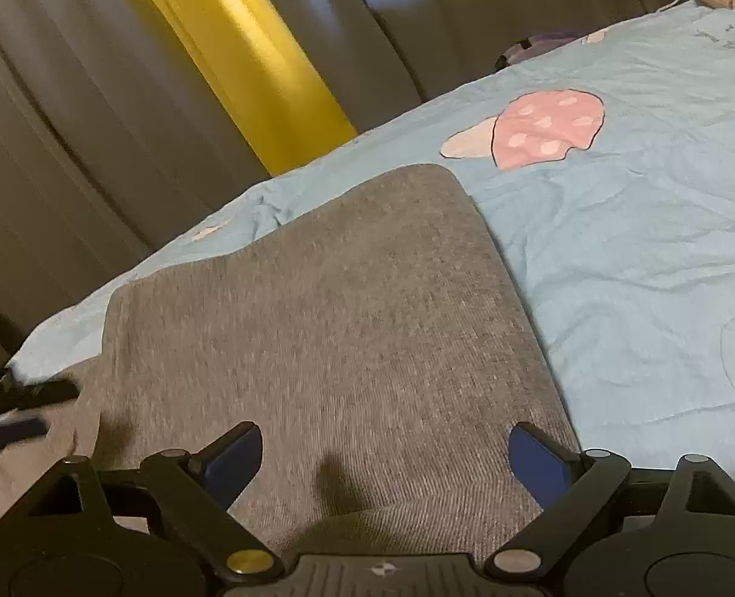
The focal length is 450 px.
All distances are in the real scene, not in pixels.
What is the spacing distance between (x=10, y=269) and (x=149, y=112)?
840mm

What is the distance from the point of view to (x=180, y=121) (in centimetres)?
112.8

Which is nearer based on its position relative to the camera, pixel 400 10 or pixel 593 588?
pixel 593 588

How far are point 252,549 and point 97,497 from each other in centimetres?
3.3

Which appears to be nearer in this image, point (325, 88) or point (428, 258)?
point (428, 258)

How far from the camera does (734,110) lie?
0.233m

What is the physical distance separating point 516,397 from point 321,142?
3.773 feet

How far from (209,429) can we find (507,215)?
21.9cm

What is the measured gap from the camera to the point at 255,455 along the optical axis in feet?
0.415

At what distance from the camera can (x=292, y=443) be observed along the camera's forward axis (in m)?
0.196

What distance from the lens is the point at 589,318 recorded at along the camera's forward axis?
0.191m

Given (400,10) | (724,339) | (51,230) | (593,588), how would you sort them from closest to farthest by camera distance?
(593,588) < (724,339) < (400,10) < (51,230)

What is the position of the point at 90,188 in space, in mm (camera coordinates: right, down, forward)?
(-857, -348, 1180)

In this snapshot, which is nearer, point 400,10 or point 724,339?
point 724,339

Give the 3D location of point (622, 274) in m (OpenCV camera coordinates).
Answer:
(0.126, -0.013, 0.198)

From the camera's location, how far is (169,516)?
6.5cm

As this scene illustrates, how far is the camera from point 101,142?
1.113 metres

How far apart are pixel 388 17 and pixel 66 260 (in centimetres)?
126.3

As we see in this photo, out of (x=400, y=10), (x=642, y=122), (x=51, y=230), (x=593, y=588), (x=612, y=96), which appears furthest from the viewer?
(x=51, y=230)

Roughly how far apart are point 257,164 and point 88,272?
2.314 ft

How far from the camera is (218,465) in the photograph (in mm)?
103

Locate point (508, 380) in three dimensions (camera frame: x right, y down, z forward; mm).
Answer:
(53, 31, 164)

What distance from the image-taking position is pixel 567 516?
6.4 cm
